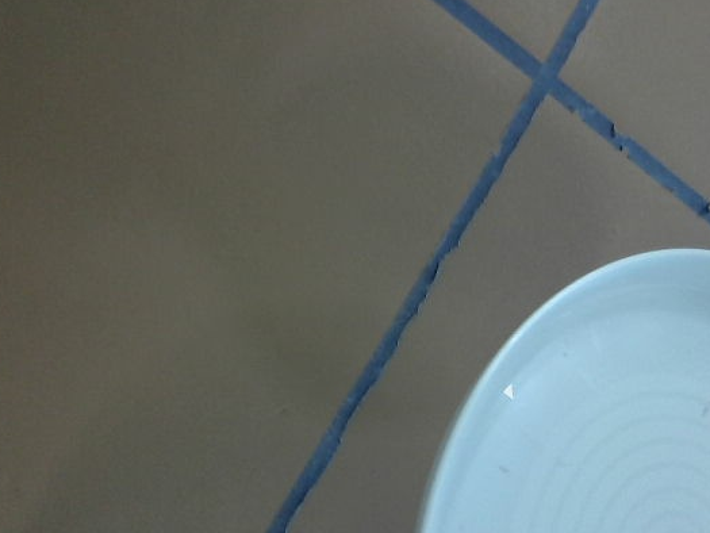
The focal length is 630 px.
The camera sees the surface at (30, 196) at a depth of 0.252 meters.
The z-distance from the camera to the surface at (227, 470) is 0.285 meters.
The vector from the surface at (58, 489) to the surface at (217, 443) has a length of 0.066 meters.
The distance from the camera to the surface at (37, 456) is 0.261 meters.
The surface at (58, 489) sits 0.265 meters from the camera.
